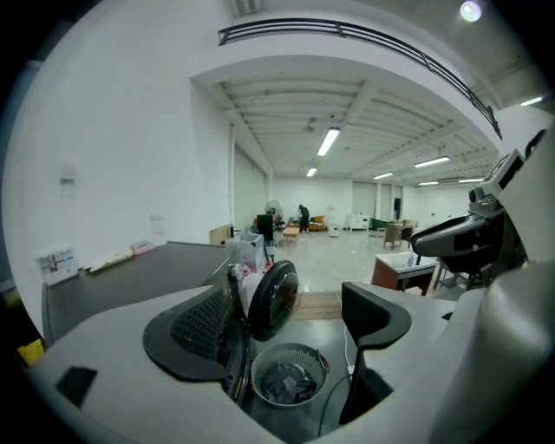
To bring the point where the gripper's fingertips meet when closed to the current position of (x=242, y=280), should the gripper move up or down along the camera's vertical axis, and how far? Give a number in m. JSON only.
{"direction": "down", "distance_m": 0.184}

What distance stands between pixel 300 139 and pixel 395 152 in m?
2.565

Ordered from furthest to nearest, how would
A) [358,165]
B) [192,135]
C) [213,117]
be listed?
[358,165]
[213,117]
[192,135]

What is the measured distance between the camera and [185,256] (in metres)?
0.390

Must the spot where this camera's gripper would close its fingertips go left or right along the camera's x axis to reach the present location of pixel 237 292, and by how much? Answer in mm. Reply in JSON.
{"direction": "left", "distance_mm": 168}

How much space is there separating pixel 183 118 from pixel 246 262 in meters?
1.792

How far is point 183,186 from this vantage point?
1068 millimetres

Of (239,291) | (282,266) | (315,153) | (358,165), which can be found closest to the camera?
(239,291)

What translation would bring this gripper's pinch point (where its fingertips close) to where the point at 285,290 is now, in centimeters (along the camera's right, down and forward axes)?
(1.8, 32.6, 57.1)

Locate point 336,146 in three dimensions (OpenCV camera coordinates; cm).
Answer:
(143.4, -198.2, 300.7)

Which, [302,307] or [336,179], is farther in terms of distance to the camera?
[336,179]

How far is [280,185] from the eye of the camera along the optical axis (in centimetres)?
548.8

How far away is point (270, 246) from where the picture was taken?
2649 mm

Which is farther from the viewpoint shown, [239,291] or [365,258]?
[365,258]

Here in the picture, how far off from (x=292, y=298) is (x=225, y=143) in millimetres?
2197

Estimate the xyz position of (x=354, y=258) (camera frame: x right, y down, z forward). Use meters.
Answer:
(1.741, 0.882, 2.834)

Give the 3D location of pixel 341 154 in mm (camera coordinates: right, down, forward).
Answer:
(1808, -2021, 3500)

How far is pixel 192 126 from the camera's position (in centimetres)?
104.8

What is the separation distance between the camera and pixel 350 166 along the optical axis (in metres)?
4.345

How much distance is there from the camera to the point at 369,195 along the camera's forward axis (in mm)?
5115

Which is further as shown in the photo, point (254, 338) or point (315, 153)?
point (315, 153)

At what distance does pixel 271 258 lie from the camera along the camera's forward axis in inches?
111.16

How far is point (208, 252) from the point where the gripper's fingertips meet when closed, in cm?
43.1

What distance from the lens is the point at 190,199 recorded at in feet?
3.870

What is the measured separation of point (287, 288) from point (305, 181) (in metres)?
5.179

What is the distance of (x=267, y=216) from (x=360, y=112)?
2.787 m

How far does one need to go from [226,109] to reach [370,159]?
13.881 feet
